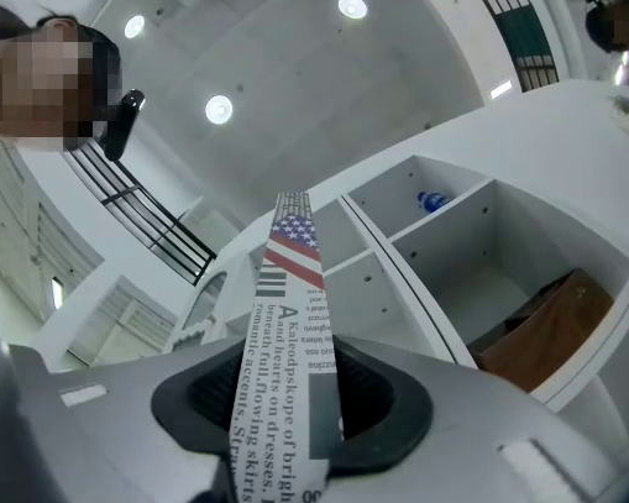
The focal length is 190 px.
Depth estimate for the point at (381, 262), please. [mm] 277 millimeters
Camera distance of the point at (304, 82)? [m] 2.796 meters
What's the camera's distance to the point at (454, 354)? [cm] 14.2 centimeters
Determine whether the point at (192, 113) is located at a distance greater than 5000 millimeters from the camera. no
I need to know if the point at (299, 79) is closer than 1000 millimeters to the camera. no
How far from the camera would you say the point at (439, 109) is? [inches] 121.2 inches
